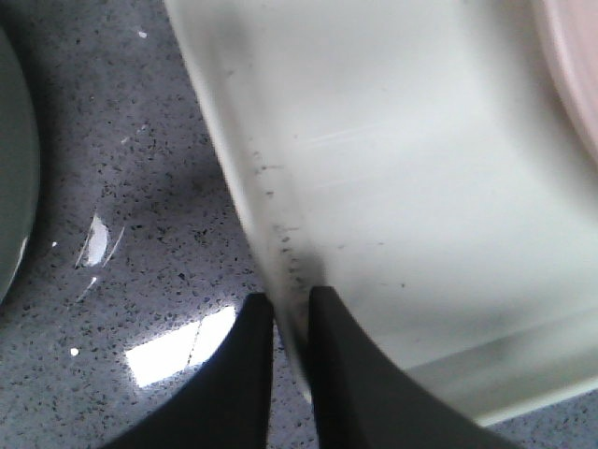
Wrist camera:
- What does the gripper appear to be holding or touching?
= The rim of the pale tray-like object
- Please compute the straight-line distance between point column 104, row 190 and point column 154, row 109. (Unit: centimetres)
= 4.9
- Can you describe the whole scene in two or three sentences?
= A pale, shallow tray-like object with a raised rim lies on a dark speckled surface that reflects a bright light. Dark gripper fingers reach in from the bottom of the view at its rim. Part of a pink object shows at the upper right, and part of a dull grey-green rounded object shows at the left.
- How far into the scene is the tray @ column 392, row 187, counting from the camera? (Unit: centimetres)
= 13.7
- Work out how far point column 121, row 53 is from the camera's viewpoint. (Unit: centimetres)
= 23.8
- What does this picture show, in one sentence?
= A close-up view of dark gripper fingers at the edge of a pale, tray-like object on a dark speckled surface.
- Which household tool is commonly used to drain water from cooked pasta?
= A colander
